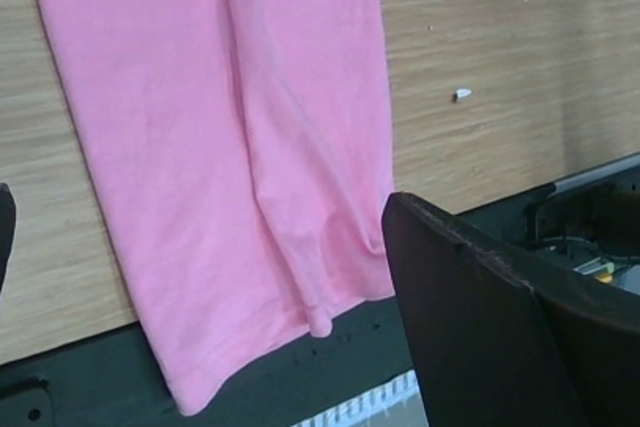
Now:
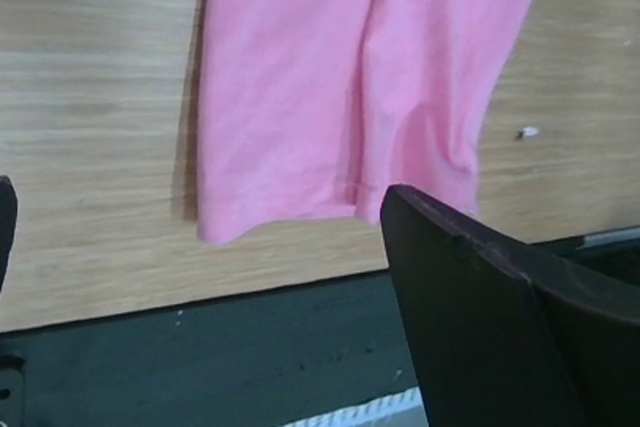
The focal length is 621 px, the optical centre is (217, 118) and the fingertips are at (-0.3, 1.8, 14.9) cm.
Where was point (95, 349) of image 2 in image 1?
[111, 362]
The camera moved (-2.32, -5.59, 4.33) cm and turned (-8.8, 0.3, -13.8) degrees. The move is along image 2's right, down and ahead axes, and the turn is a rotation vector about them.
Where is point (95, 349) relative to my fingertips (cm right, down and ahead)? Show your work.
Match in image 1: (111, 362)
Lens distortion: small
Corrected for the turn = (111, 362) rotated by (8.8, -0.3, 13.8) degrees = (71, 228)
Shift in y = 228 - 349 = -121 px
Pixels from centre = 228 - 118 = 110 px
Depth = (focal length * move down - pixels from centre * move ahead) / shift = (621 * (-5.59) - 110 * 4.33) / (-121) = (-3471.39 - 476.3) / (-121) = -3947.69 / (-121) = 32.6 cm
Right of the camera = (x - centre x) * depth / focal length = (95 - 217) * 32.6 / 621 = -6.4 cm
Down from the camera = (y - centre y) * depth / focal length = (349 - 118) * 32.6 / 621 = 12.1 cm
From the fingertips = (right, down, depth) - fingertips = (-6.4, 12.1, 32.6) - (-0.3, 1.8, 14.9) = (-6.1, 10.3, 17.7) cm
Between the fingers? no
